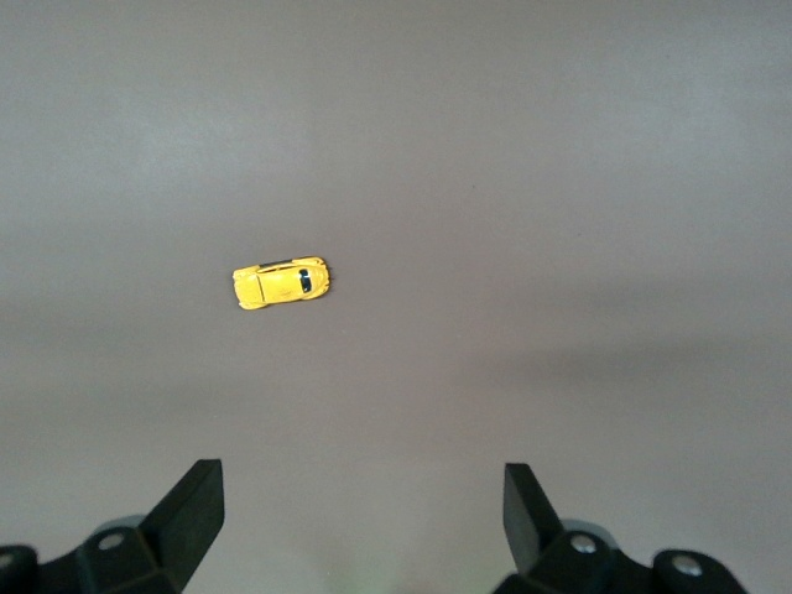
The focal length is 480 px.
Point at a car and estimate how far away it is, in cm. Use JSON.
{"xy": [282, 285], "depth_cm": 51.5}
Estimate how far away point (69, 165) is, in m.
0.525
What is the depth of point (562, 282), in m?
0.538
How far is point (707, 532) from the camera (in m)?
0.598
